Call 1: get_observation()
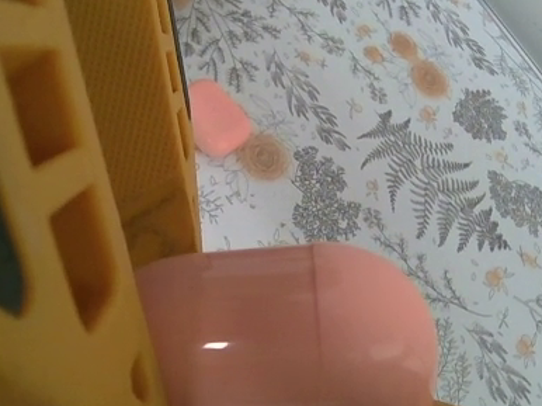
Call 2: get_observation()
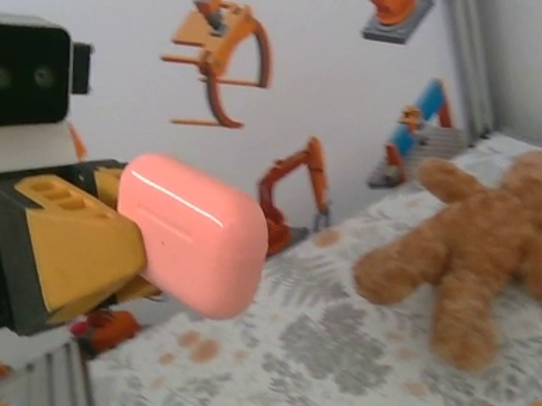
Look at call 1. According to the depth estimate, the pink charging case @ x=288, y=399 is 5.8cm from the camera.
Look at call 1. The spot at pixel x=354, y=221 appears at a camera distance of 43.2cm.
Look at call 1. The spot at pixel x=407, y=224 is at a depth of 44.6cm.
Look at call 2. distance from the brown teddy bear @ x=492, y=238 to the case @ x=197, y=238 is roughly 48.2cm
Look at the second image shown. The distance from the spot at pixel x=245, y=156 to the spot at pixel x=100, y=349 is 36.4cm.
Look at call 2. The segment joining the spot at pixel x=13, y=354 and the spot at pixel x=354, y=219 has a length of 53.1cm.
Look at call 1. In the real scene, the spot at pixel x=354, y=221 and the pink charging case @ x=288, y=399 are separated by 37.9cm, point to point.
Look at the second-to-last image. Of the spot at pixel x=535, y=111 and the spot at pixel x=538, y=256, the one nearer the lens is the spot at pixel x=538, y=256.
